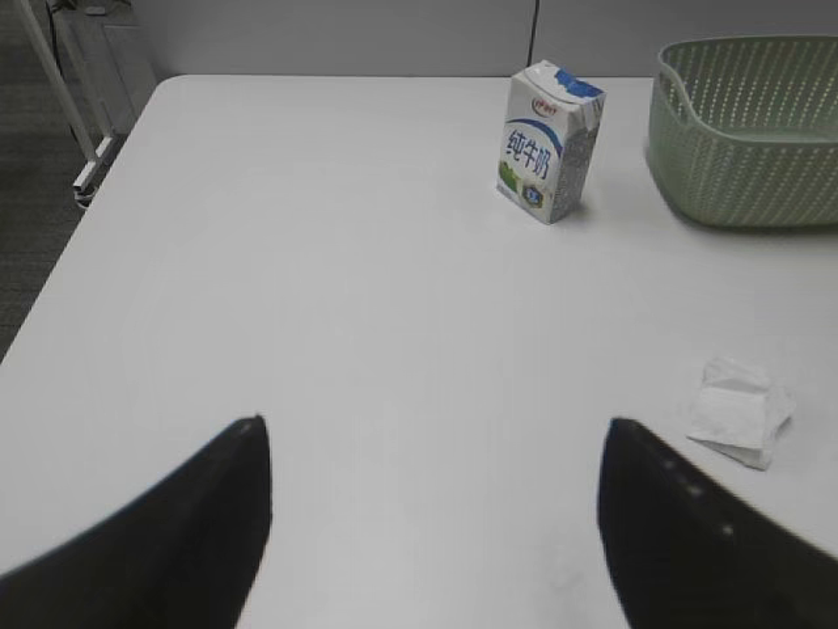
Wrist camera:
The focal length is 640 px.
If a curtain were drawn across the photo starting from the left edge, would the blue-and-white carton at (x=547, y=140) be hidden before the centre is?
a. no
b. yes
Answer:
a. no
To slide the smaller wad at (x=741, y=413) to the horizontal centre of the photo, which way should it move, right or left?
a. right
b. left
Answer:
b. left
